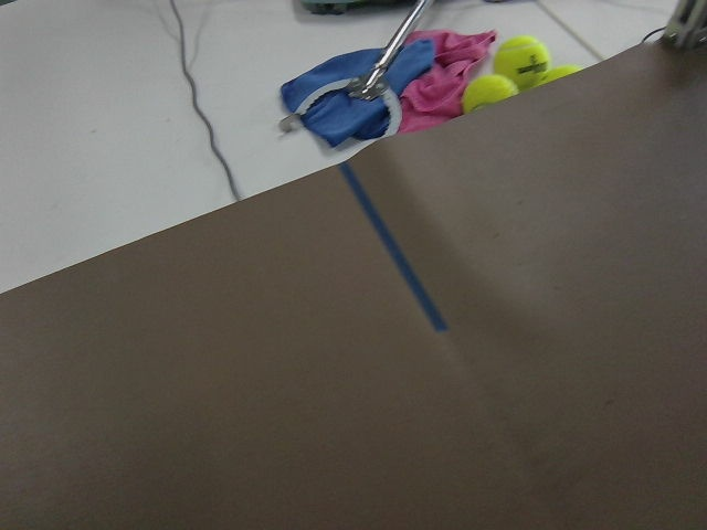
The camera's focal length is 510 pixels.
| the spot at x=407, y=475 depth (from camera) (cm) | 35.2 |
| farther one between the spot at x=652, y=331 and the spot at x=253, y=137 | spot at x=253, y=137 |
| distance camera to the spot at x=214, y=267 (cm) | 45.3 |
